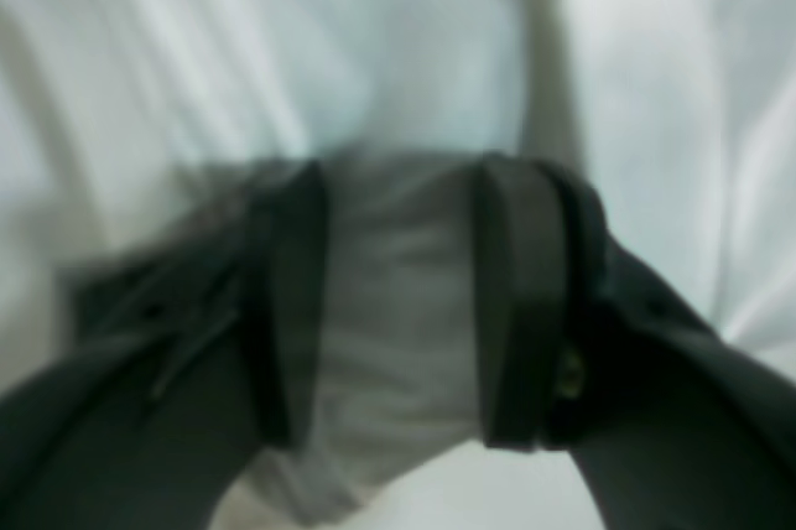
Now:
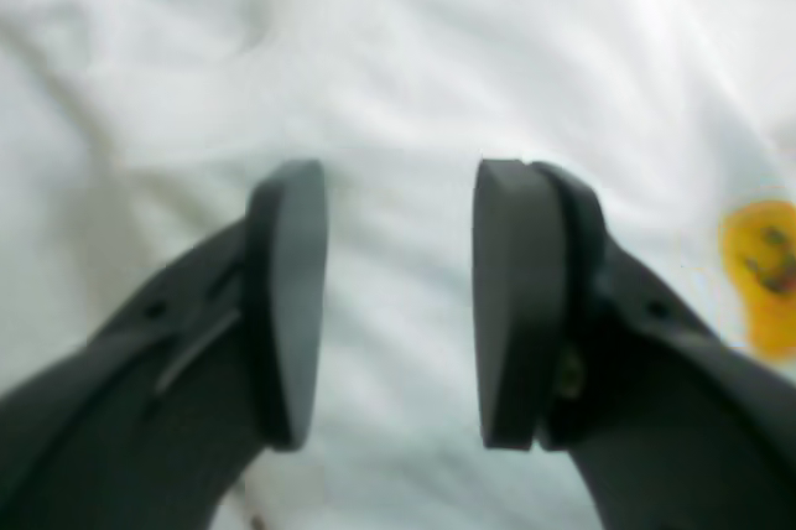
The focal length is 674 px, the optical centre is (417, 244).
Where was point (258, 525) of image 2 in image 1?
out of view
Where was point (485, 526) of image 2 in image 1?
out of view
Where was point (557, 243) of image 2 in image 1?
on the gripper
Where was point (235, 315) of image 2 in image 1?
on the gripper
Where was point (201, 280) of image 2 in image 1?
on the gripper
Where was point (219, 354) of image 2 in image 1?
on the gripper
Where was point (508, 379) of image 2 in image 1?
on the gripper
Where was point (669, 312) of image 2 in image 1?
on the gripper
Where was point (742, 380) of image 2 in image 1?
on the gripper
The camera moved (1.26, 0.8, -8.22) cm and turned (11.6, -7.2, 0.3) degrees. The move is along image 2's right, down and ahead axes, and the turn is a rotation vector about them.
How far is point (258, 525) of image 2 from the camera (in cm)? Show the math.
Same point in image 1: out of view, so can't triangulate
Estimated depth ~ 20.1 cm
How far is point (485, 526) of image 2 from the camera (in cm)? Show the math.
Same point in image 1: out of view, so can't triangulate
Estimated depth ~ 20.1 cm
